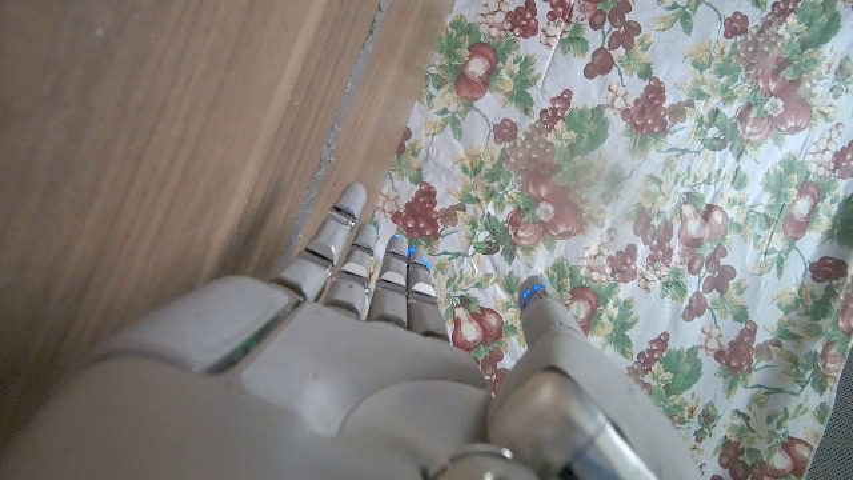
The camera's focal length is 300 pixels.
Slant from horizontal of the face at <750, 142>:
89°
